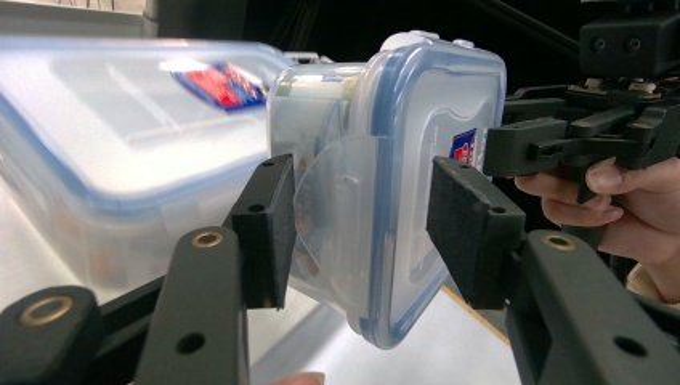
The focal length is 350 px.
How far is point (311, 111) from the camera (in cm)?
11.7
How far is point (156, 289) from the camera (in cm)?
7.2
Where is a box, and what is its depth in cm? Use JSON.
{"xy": [366, 117], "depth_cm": 10.0}
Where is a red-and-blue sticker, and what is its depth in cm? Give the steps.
Position in the image: (218, 84)
Edge pixels: (186, 87), (262, 87)
Size in pixels = 262 - 186 = 76 px
Actual size ≈ 4.3 cm
Distance = focal length × actual size / size in pixels = 350 × 4.3 / 76 = 19.8 cm
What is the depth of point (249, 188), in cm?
9.3
